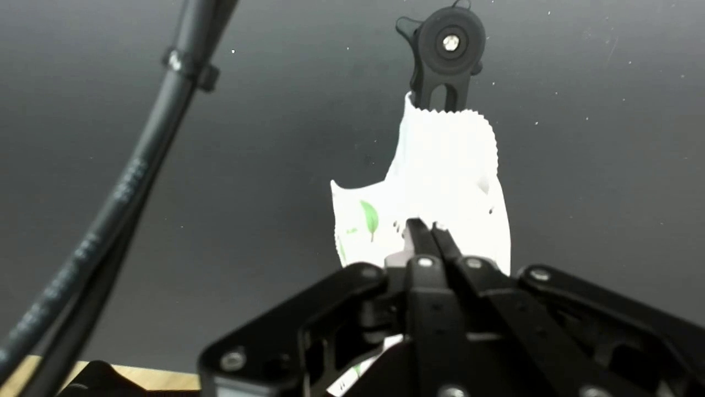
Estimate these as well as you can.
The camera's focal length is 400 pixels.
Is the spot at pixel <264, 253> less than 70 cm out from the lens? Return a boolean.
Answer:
true
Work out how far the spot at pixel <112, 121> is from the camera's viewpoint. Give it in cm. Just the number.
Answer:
40.2
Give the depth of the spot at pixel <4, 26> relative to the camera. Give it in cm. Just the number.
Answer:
37.9
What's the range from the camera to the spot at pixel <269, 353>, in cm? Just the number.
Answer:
8.7
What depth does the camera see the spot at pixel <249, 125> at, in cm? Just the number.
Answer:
39.7
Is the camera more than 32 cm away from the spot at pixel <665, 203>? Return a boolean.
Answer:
true
